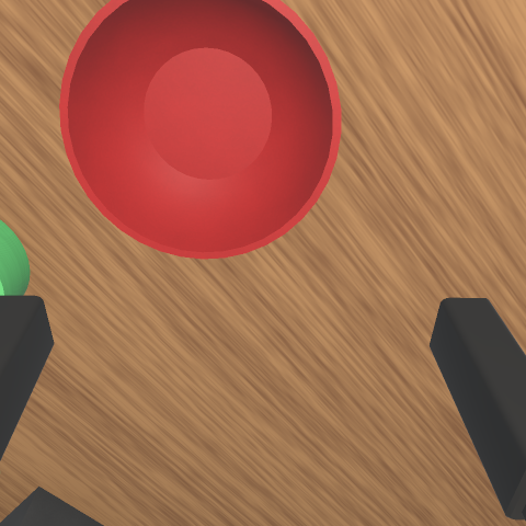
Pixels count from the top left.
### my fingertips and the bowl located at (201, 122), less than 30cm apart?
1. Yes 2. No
1

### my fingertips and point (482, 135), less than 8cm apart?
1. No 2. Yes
1

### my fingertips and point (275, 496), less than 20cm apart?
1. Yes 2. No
2

